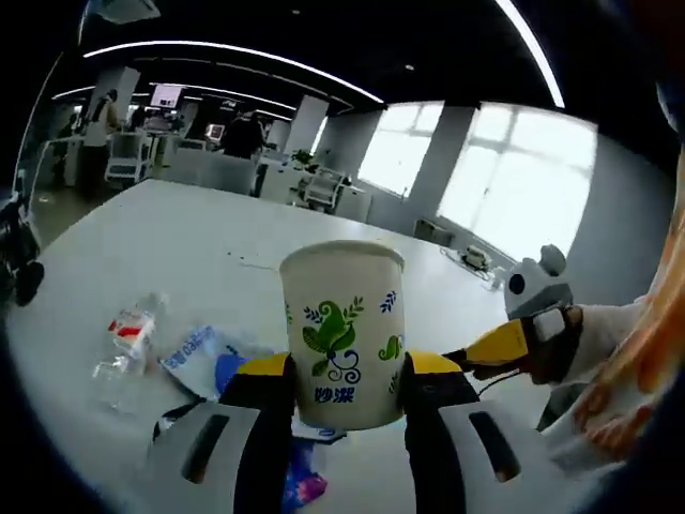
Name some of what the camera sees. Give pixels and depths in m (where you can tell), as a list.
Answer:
- pale blue packet (198,348): 0.207 m
- clear plastic bottle (126,341)
- table (214,268): 0.384 m
- darker blue pouch (303,480)
- paper cup (343,332): 0.083 m

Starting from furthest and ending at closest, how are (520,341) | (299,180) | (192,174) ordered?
(299,180) → (192,174) → (520,341)

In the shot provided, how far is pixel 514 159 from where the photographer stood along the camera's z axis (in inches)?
74.00

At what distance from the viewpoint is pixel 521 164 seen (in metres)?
1.800

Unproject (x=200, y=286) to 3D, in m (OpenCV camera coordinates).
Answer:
(-0.252, 0.054, 0.323)

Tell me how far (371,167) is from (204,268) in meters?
4.277

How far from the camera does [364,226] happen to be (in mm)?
1196

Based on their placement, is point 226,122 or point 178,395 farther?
point 226,122

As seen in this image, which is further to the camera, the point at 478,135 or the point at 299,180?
the point at 299,180

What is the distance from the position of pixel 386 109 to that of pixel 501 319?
4.710 meters

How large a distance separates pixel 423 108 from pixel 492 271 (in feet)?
10.346

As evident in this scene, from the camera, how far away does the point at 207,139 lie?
1.891 meters

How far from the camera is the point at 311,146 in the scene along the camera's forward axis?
538.5 centimetres

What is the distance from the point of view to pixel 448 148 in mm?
2663

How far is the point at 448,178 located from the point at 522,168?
40.96 inches

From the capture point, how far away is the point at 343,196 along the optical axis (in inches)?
133.13

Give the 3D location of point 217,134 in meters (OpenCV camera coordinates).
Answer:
(-1.814, -1.664, 2.428)

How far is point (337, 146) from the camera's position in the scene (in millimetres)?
5597
